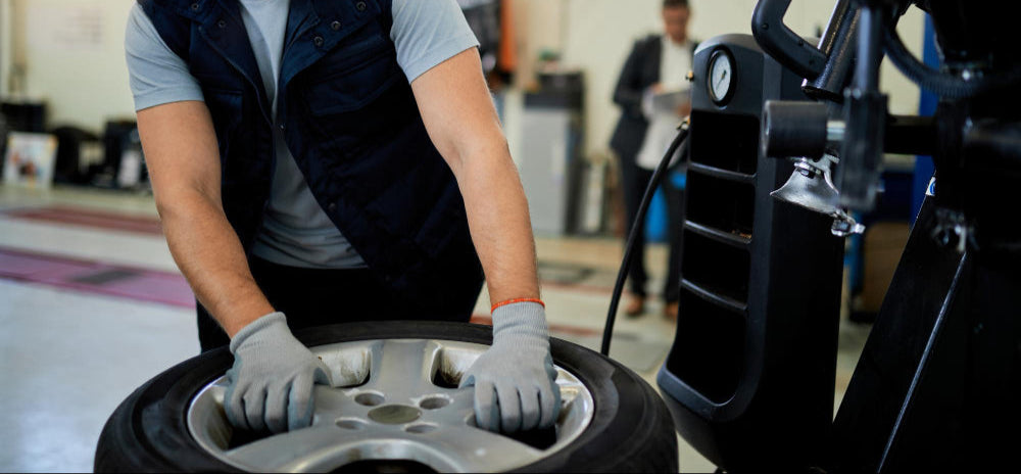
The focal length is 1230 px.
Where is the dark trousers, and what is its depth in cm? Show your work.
Pixel: (328, 299)
Endpoints: (197, 307), (475, 299)
Size in the image = √((475 - 197)² + (307 - 299)²) = 278 px
True size ≈ 43.0 cm
Depth = focal length · true size / size in the image = 1230 · 43.0 / 278 = 190.3 cm
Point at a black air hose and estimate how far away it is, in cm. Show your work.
Pixel: (635, 232)
Endpoints: (602, 352), (686, 122)
Size in the image = √((686 - 602)² + (352 - 122)²) = 245 px
True size ≈ 41.8 cm
Depth = focal length · true size / size in the image = 1230 · 41.8 / 245 = 209.9 cm
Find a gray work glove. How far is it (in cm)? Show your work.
Pixel: (516, 373)
Endpoints: (511, 432), (522, 302)
Size in the image = √((522 - 511)² + (432 - 302)²) = 130 px
True size ≈ 15.5 cm
Depth = focal length · true size / size in the image = 1230 · 15.5 / 130 = 146.7 cm
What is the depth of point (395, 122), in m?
1.821
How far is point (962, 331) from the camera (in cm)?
144.5
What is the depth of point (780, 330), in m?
1.857
